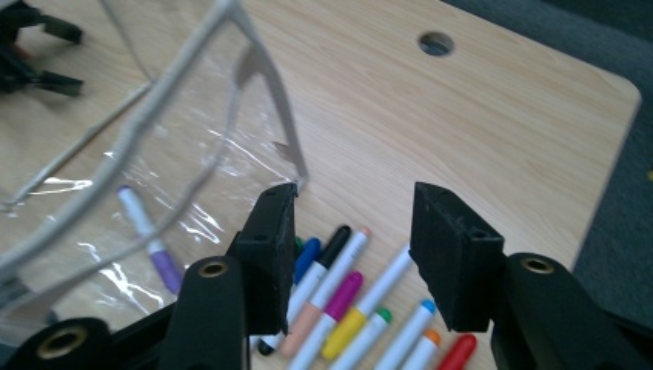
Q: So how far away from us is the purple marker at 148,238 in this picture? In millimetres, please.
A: approximately 333 millimetres
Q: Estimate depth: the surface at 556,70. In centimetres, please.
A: approximately 43.8 centimetres
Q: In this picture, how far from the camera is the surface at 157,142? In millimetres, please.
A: approximately 384 millimetres
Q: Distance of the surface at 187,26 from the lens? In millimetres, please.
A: approximately 471 millimetres
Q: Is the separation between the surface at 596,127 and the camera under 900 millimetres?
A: yes
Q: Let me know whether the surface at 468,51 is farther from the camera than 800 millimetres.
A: no
